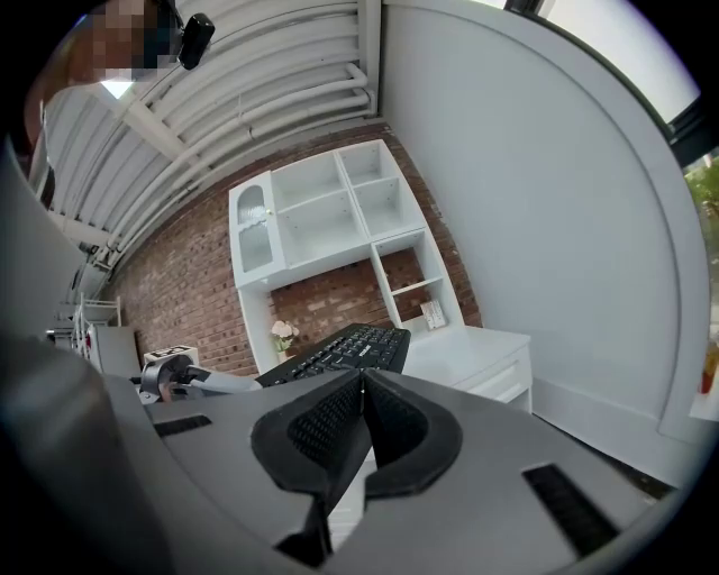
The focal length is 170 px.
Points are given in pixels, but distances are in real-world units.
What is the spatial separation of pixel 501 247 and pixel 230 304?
69.59 inches

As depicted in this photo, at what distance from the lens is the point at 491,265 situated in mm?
811

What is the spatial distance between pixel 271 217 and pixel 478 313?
1.41 meters

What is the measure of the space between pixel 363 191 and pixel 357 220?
208 mm

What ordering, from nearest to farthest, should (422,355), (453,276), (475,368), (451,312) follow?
(475,368)
(422,355)
(451,312)
(453,276)

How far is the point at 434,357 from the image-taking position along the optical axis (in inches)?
20.79

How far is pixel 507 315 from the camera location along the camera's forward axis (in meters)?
0.77

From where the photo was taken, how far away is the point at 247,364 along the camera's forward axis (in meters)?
1.03

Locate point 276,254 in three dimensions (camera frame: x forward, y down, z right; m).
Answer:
(0.772, -0.150, -0.410)

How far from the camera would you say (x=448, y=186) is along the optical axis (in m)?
0.93

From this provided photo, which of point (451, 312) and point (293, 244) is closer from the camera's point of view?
point (451, 312)

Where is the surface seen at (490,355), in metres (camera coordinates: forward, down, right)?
(0.379, 0.193, 0.353)

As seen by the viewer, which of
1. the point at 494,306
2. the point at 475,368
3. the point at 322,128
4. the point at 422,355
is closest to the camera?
the point at 475,368

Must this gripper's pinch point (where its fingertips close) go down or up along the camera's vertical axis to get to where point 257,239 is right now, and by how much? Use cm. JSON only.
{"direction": "up", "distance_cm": 29.2}

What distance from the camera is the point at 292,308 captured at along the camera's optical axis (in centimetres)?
107.0

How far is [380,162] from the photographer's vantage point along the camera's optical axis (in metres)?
1.01

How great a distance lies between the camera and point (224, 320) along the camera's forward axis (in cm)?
108.4

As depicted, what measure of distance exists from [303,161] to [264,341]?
42.44 inches

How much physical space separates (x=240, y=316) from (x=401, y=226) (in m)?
1.29

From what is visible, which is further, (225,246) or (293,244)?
(225,246)

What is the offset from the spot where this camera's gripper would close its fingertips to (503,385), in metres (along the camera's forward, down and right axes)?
(0.235, 0.222, 0.396)

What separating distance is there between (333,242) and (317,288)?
12.33 inches

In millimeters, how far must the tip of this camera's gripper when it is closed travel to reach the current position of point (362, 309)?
952

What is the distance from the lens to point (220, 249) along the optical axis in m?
1.16

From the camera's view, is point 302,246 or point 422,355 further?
point 302,246

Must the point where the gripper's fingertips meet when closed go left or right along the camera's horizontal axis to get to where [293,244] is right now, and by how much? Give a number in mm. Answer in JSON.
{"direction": "left", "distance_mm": 391}

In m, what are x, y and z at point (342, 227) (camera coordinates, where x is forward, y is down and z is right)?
(1.062, -0.373, -0.123)
